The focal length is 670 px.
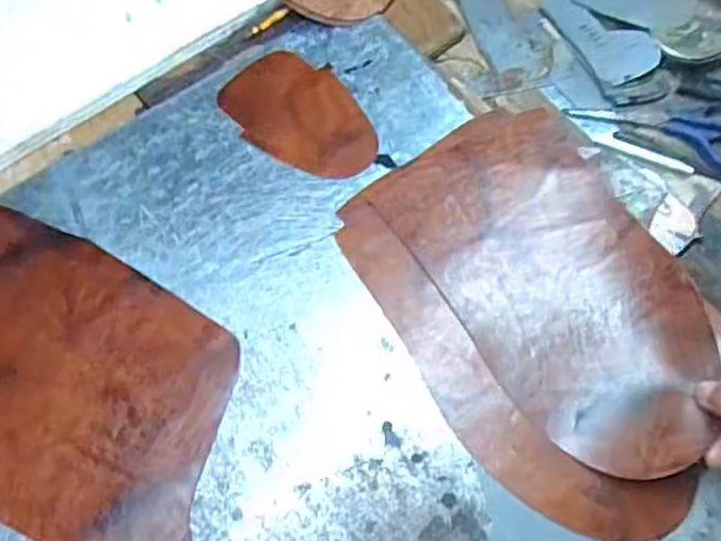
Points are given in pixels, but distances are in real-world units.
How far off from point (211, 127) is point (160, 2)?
157 millimetres

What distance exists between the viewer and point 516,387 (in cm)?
49.5

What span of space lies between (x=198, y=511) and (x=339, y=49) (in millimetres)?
435

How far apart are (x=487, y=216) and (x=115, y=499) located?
0.362m

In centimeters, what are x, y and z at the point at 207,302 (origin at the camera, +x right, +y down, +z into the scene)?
(-12.5, 2.6, 54.8)

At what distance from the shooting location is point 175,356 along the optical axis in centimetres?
52.8

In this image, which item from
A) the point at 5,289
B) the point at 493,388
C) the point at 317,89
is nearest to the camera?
the point at 493,388

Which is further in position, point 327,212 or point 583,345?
point 327,212

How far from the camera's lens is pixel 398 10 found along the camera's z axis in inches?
26.37

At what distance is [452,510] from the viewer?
46.8cm

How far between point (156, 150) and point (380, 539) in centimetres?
39.1

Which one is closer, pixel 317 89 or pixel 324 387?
pixel 324 387

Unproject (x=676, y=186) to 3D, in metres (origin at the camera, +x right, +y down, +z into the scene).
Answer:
(0.276, -0.074, 0.583)

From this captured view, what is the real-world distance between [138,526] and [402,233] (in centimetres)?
29.8

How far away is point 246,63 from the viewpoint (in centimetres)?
66.0

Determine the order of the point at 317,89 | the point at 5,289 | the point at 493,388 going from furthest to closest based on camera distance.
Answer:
the point at 317,89, the point at 5,289, the point at 493,388

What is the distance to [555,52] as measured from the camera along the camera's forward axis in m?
0.660

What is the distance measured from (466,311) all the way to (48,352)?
33.3 cm

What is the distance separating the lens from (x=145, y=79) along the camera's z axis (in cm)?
65.5

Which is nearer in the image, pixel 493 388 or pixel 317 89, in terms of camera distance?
pixel 493 388

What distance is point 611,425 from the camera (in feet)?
1.537

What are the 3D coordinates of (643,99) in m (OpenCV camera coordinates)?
(0.265, -0.159, 0.624)

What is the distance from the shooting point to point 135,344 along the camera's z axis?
1.758 feet
